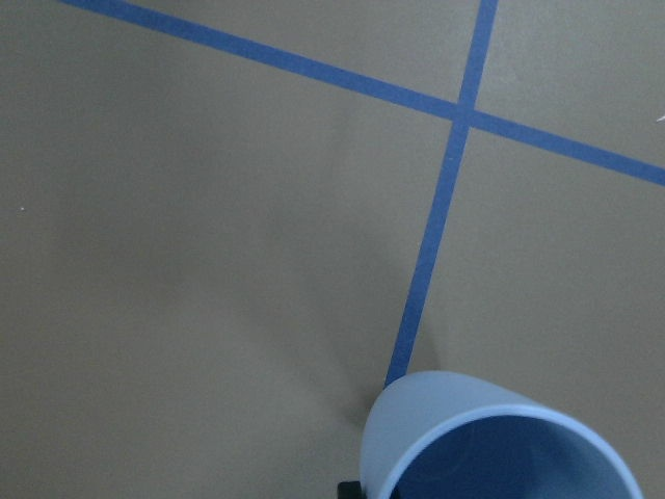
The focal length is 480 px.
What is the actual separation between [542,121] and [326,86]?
12.4 centimetres

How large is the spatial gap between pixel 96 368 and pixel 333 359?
0.393ft

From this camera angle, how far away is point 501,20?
27.5 cm

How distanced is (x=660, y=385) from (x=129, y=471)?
0.962 feet

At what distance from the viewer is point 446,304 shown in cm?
26.4

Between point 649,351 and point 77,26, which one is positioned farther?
point 649,351

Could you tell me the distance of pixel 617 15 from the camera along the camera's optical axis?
283mm

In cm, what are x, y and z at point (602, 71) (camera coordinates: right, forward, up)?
(15.6, 28.0, 10.5)

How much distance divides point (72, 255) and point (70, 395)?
0.230 ft

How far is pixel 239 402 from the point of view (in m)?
0.249

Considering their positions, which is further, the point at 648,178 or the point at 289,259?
the point at 648,178

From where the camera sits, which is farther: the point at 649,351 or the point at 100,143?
the point at 649,351

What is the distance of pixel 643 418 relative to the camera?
0.895 feet

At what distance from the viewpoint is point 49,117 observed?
24.5 cm

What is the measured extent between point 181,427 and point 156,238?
0.319ft

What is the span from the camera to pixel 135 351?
0.803 feet

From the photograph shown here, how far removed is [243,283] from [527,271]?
0.156 m

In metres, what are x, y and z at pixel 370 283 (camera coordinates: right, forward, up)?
(0.020, 0.260, -0.017)

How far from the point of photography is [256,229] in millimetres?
254

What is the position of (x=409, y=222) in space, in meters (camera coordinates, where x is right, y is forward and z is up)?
(0.042, 0.263, 0.016)

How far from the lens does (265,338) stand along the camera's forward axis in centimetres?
25.2
